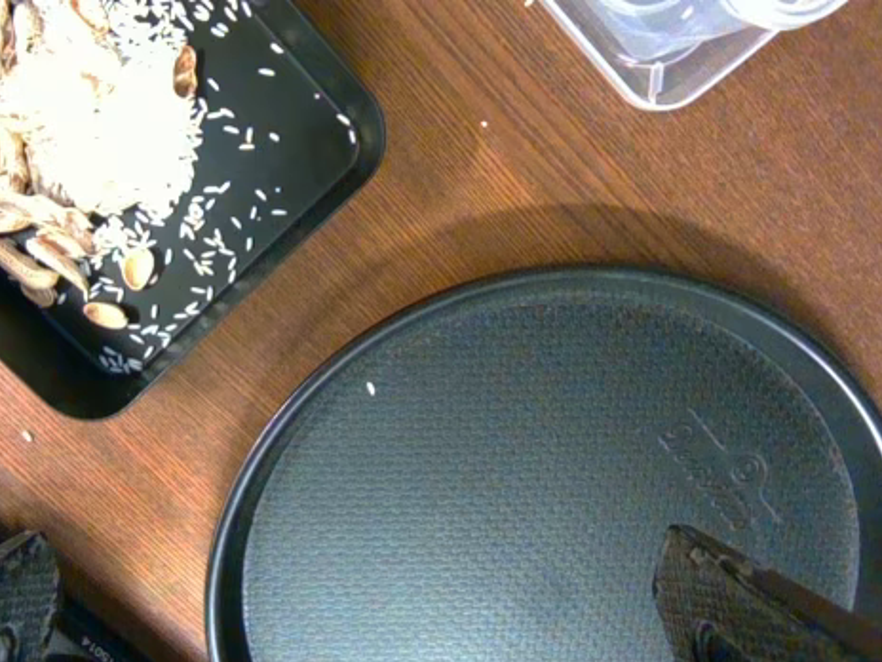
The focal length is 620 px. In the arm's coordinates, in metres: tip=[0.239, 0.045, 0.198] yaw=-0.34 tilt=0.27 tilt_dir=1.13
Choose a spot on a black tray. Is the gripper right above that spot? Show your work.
Black tray: pixel (308, 103)
Spot straight below the gripper: (350, 330)
Gap right in the image: about -0.019 m
Gap up in the image: about 0.105 m
Image right, in the arm's axes = (cos(yaw), sin(yaw)) = (cos(-0.34), sin(-0.34)) = (0.943, -0.333)
Image up, in the arm's axes = (-sin(yaw), cos(yaw)) = (0.333, 0.943)
Move = gap right * image right + gap up * image up = -0.019 * (0.943, -0.333) + 0.105 * (0.333, 0.943) = (0.017, 0.105) m
New position = tip + move = (0.239, 0.045) + (0.017, 0.105) = (0.256, 0.150) m
Distance to move = sqrt(0.017^2 + 0.105^2) = 0.106 m
Lined up (within 0.02 m)? 0.106 >= 0.02, so no
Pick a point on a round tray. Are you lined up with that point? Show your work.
Round tray: pixel (578, 408)
Spot straight below the gripper: (350, 330)
Gap right in the image: about 0.116 m
Gap up in the image: about -0.040 m
Image right, in the arm's axes = (cos(yaw), sin(yaw)) = (cos(-0.34), sin(-0.34)) = (0.943, -0.333)
Image up, in the arm's axes = (-sin(yaw), cos(yaw)) = (0.333, 0.943)
Move = gap right * image right + gap up * image up = 0.116 * (0.943, -0.333) + (-0.040) * (0.333, 0.943) = (0.096, -0.076) m
New position = tip + move = (0.239, 0.045) + (0.096, -0.076) = (0.335, -0.031) m
Distance to move = sqrt(0.096^2 + (-0.076)^2) = 0.122 m
Lined up (within 0.02 m)? 0.122 >= 0.02, so no
